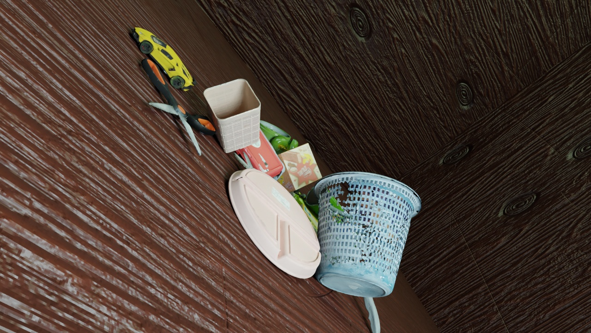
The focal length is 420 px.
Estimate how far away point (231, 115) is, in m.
0.797
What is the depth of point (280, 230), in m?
0.744
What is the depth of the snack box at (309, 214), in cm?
116.4
